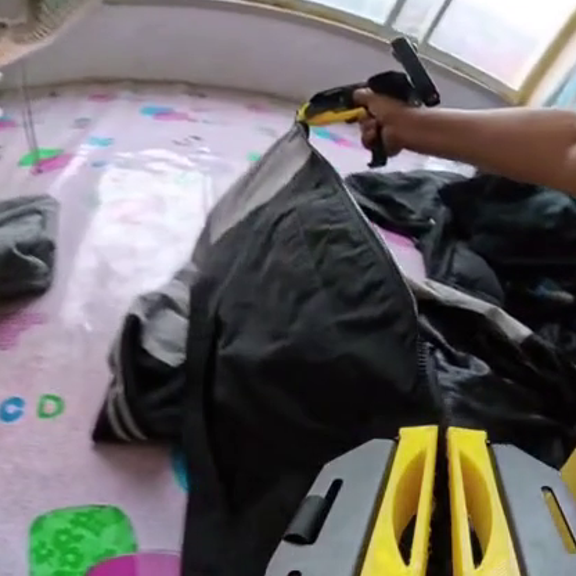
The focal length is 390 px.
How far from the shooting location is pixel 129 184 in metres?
1.01

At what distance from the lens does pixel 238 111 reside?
1.69 metres

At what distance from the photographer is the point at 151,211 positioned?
0.92 m

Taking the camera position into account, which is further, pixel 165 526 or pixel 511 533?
pixel 165 526

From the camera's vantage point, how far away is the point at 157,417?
467 millimetres

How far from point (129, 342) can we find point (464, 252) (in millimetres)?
806

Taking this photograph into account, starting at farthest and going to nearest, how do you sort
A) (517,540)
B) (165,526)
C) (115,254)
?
1. (115,254)
2. (165,526)
3. (517,540)

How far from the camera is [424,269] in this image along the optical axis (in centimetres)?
96.5

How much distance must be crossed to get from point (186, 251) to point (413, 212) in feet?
2.08

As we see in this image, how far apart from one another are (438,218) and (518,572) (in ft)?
3.52

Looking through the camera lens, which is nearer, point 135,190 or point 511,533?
point 511,533

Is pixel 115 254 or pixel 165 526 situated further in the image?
pixel 115 254

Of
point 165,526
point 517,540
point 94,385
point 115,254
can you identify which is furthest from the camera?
point 115,254

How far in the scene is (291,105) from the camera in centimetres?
196.1

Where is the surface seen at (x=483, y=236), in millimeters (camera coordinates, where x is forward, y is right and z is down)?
(982, 503, -166)

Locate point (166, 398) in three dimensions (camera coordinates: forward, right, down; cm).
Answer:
(47.9, -15.5, 12.4)

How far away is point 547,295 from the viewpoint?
2.861ft

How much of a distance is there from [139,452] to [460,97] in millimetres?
2434

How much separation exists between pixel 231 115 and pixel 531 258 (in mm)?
1276

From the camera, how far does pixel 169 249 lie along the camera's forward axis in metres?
0.81

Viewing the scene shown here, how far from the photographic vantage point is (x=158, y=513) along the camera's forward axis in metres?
0.40

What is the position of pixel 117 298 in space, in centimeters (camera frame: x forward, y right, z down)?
(68.0, -29.5, 0.0)

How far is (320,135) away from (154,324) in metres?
1.40
